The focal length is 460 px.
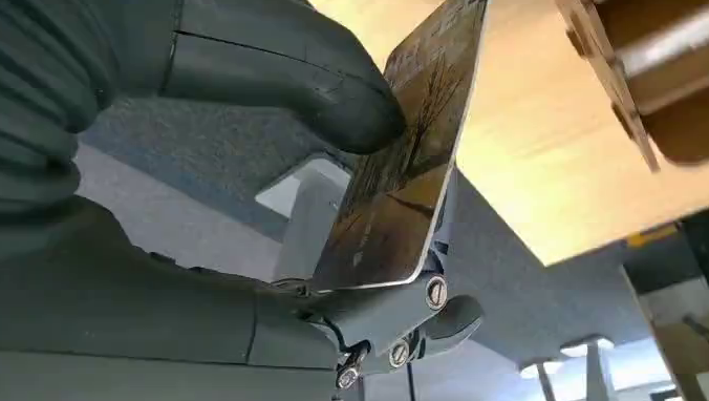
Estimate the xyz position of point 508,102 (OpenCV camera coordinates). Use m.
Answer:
(0.117, -0.075, 0.336)

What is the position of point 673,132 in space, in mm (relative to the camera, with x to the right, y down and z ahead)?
(142, -30, 190)

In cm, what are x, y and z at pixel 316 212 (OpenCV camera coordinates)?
(-11.5, 3.7, 141.9)

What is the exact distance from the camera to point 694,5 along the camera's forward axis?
0.514 ft

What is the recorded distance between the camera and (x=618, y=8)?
174 mm

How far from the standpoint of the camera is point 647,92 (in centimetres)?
17.7

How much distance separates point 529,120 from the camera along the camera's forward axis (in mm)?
353

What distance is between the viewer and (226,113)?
51.95 inches

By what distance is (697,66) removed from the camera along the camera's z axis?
0.168 metres

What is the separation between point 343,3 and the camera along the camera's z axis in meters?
0.268

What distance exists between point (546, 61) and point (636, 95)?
142 mm

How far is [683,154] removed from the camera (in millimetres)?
185

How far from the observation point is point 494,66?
1.018 feet
